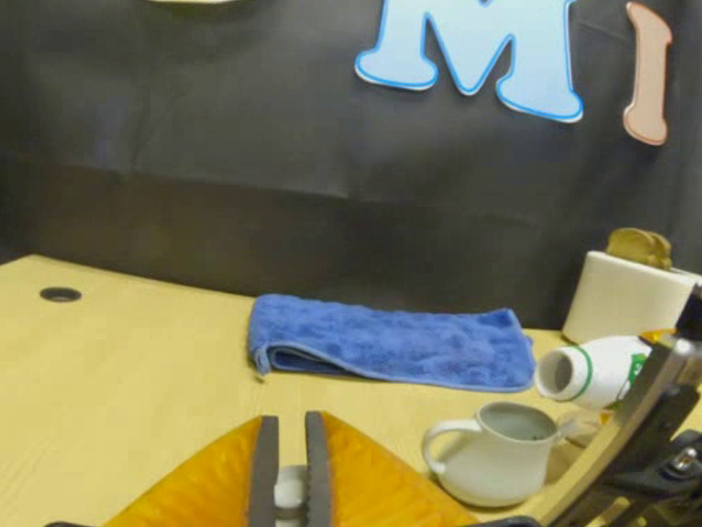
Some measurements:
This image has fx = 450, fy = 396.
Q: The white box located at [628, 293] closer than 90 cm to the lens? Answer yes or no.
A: yes
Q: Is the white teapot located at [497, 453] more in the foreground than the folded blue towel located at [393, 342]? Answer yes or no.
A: yes
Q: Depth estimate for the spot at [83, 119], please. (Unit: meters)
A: approx. 0.56 m
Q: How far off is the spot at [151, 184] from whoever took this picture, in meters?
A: approx. 0.62 m
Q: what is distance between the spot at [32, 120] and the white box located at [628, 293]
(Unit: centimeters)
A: approx. 99 cm
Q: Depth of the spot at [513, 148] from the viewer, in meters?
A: approx. 0.68 m
